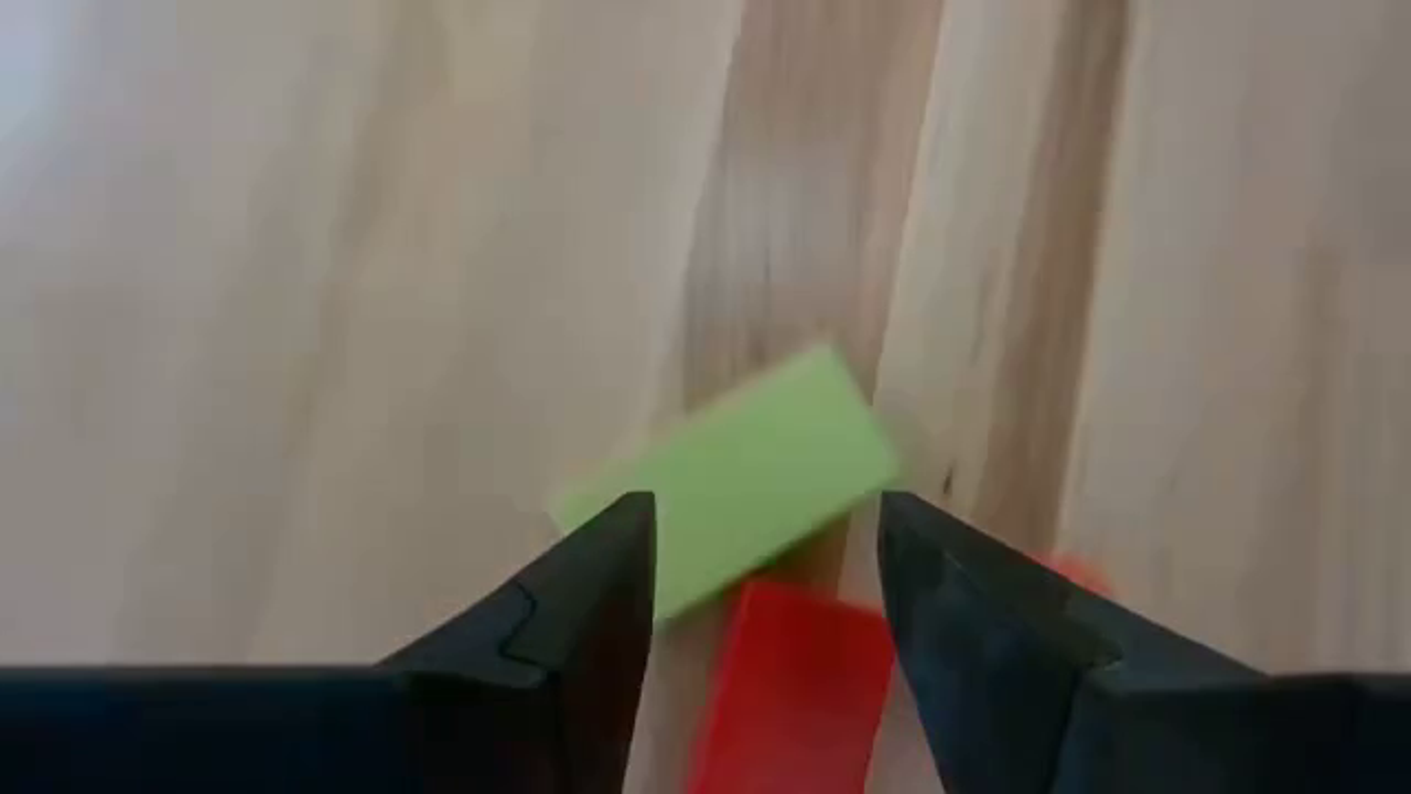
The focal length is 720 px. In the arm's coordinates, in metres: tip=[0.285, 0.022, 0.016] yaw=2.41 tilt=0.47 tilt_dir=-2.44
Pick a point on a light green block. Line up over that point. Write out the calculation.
Light green block: at (728, 486)
Where the gripper would land: (760, 521)
Gap right in the image ≈ -0.006 m
Gap up in the image ≈ 0.007 m
Image right, in the arm's axes = (cos(yaw), sin(yaw)) = (cos(2.41), sin(2.41)) = (-0.744, 0.668)
Image up, in the arm's axes = (-sin(yaw), cos(yaw)) = (-0.668, -0.744)
Move = gap right * image right + gap up * image up = -0.006 * (-0.744, 0.668) + 0.007 * (-0.668, -0.744) = (0.000, -0.009) m
Goal = tip + move = (0.285, 0.022) + (0.000, -0.009) = (0.285, 0.013) m
Length of the move = sqrt(0.000^2 + (-0.009)^2) = 0.009 m
Lined up to begin with (within 0.02 m)? 0.009 < 0.02, so yes
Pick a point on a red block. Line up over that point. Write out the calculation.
Red block: at (805, 662)
Where the gripper would land: (760, 521)
Gap right in the image ≈ 0.007 m
Gap up in the image ≈ -0.024 m
Image right, in the arm's axes = (cos(yaw), sin(yaw)) = (cos(2.41), sin(2.41)) = (-0.744, 0.668)
Image up, in the arm's axes = (-sin(yaw), cos(yaw)) = (-0.668, -0.744)
Move = gap right * image right + gap up * image up = 0.007 * (-0.744, 0.668) + (-0.024) * (-0.668, -0.744) = (0.011, 0.023) m
Goal = tip + move = (0.285, 0.022) + (0.011, 0.023) = (0.296, 0.045) m
Length of the move = sqrt(0.011^2 + 0.023^2) = 0.025 m
Lined up to begin with (within 0.02 m)? 0.025 >= 0.02, so no
